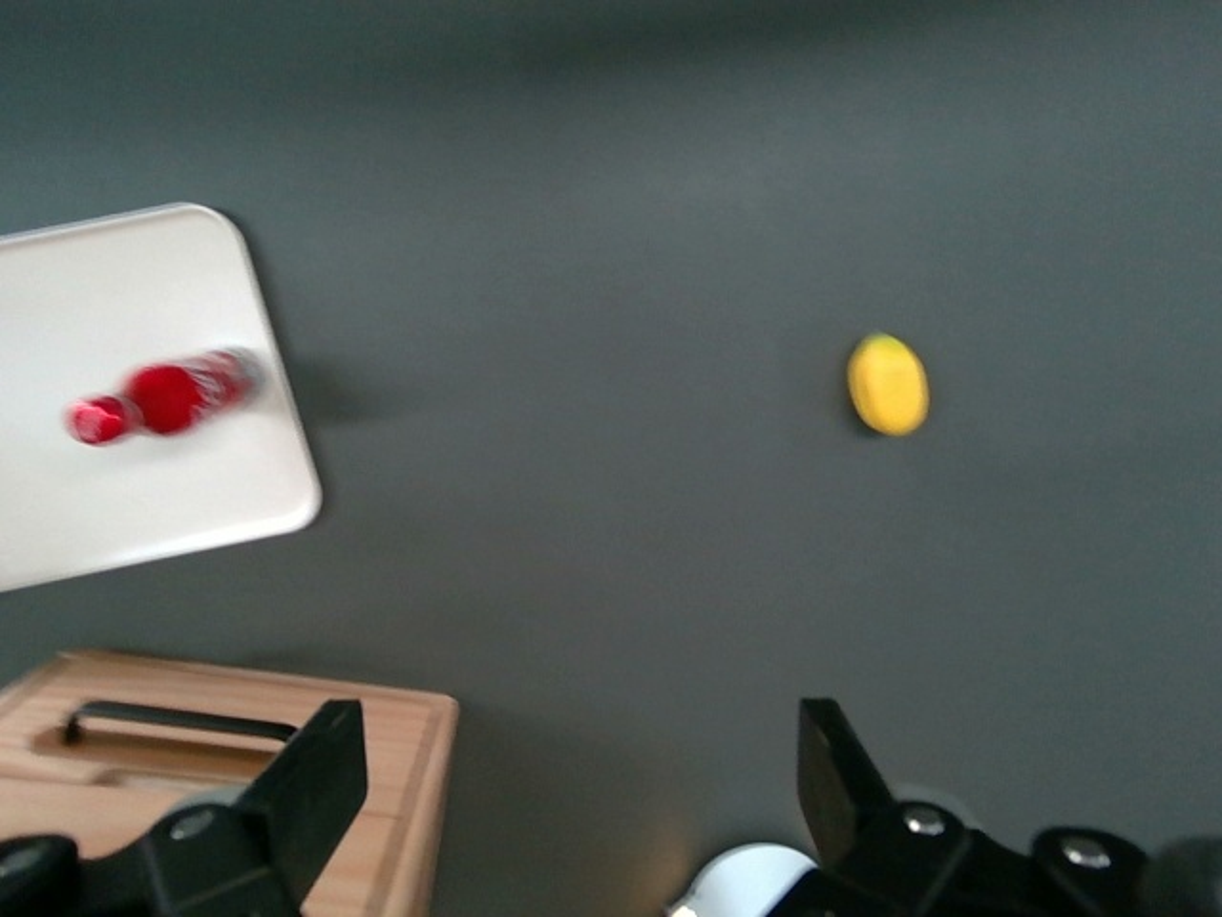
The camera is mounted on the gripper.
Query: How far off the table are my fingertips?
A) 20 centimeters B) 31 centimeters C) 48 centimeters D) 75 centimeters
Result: C) 48 centimeters
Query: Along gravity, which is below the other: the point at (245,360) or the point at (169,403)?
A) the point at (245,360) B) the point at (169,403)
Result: A) the point at (245,360)
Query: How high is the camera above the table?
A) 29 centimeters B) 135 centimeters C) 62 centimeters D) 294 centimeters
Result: C) 62 centimeters
